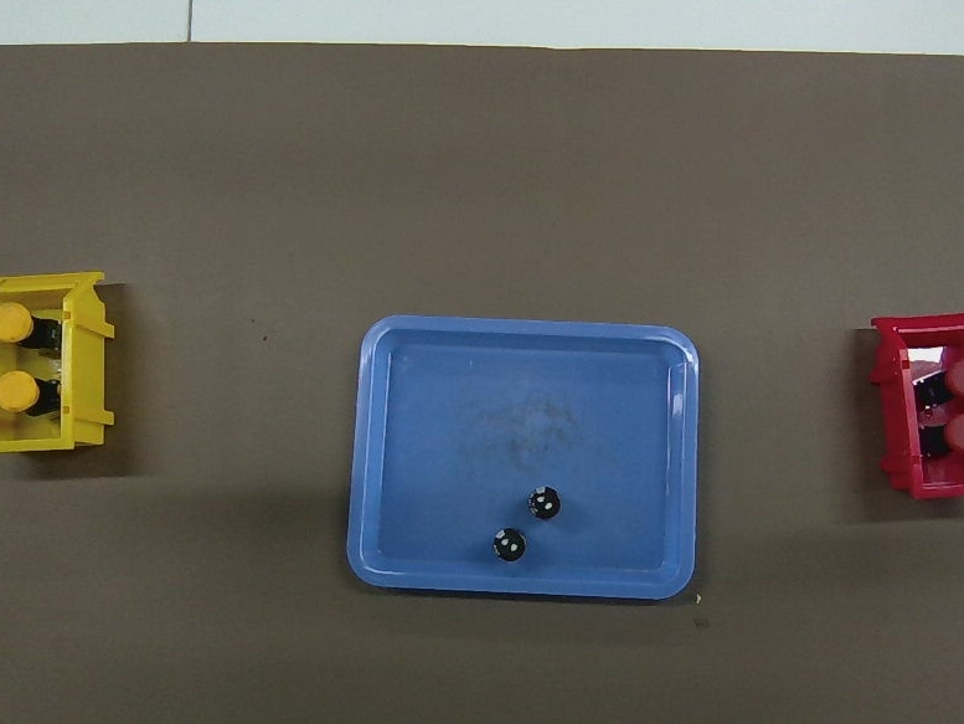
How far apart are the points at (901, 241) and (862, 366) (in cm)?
14.0
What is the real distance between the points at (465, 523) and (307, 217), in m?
0.36
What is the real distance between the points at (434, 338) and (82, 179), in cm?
40.9
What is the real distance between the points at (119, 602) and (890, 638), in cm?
75.9
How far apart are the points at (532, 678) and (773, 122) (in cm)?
62.0
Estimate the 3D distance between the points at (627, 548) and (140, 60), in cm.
71.7
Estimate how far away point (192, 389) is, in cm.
85.5
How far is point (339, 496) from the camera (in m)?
0.85
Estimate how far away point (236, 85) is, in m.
0.89
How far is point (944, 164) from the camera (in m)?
0.89
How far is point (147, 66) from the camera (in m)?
0.89
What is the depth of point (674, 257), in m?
0.88
